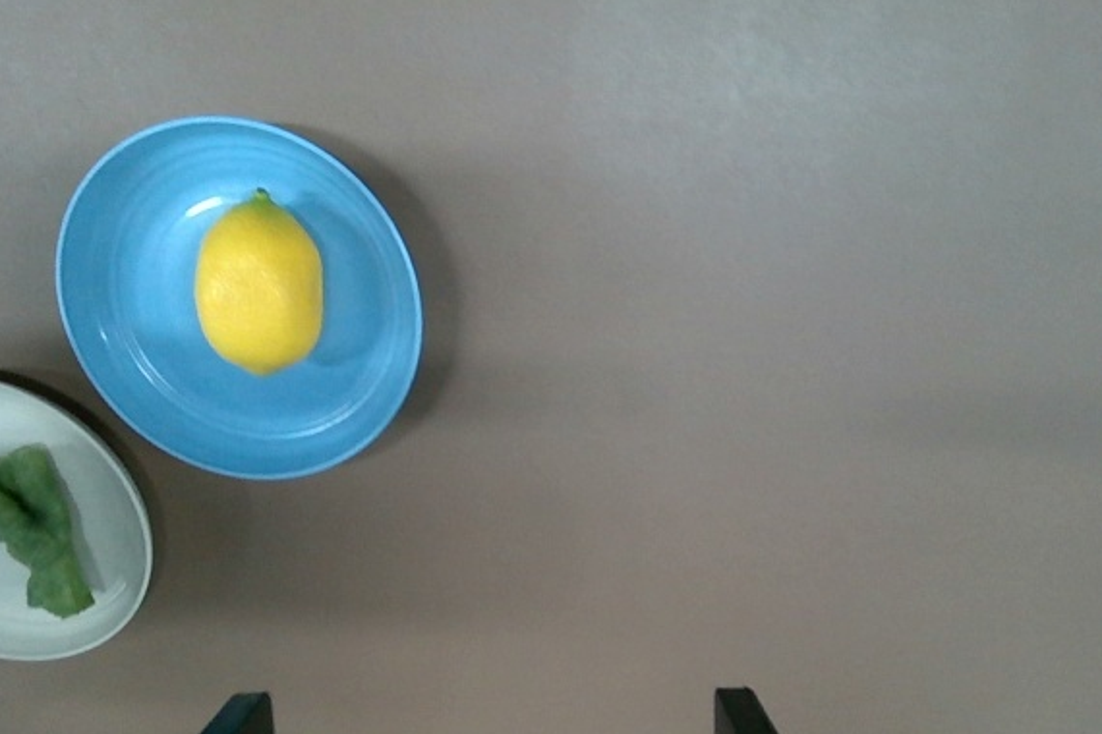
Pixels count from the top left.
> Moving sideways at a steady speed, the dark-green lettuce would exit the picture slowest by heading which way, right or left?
Right
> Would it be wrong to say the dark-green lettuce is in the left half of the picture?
No
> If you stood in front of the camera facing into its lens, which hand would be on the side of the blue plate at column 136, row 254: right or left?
Right
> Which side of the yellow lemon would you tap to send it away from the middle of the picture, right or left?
Right
